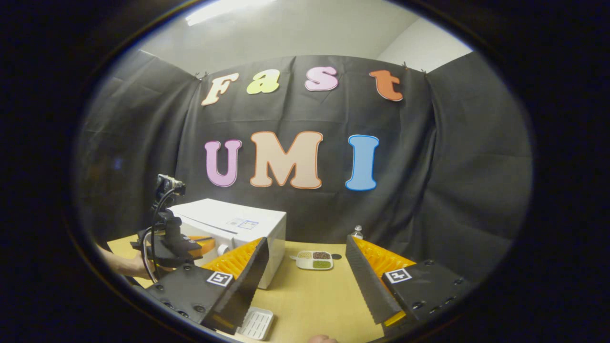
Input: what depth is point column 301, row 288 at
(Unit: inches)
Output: 16.1
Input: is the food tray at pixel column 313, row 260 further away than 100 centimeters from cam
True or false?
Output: false
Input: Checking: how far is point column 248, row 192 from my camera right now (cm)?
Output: 81.3
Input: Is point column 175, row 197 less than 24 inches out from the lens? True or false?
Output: false
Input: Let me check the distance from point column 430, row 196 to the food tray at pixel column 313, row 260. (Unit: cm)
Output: 73.7
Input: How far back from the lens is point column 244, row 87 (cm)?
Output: 79.9
